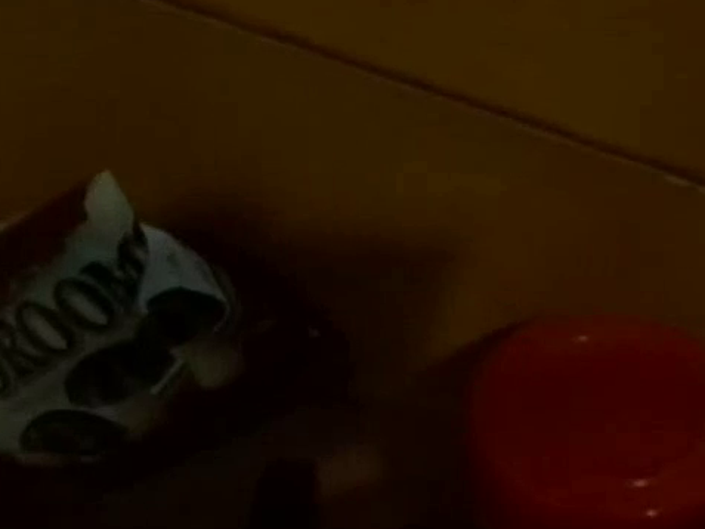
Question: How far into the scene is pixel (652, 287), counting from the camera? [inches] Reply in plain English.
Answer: Looks like 8.4 in.

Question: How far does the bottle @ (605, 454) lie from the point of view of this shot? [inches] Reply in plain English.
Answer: The depth is 7.2 in.

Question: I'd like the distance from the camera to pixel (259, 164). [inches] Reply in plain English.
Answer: Maybe 8.1 in.

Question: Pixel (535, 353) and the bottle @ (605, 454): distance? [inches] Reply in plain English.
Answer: It's about 1.0 in.

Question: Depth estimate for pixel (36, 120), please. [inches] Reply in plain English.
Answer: Roughly 8.1 in from the viewpoint.

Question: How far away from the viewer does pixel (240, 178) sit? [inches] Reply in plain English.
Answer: Close to 8.2 in.

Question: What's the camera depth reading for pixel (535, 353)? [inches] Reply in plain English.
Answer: Somewhere near 7.9 in.

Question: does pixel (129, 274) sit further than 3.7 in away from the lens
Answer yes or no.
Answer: Yes.

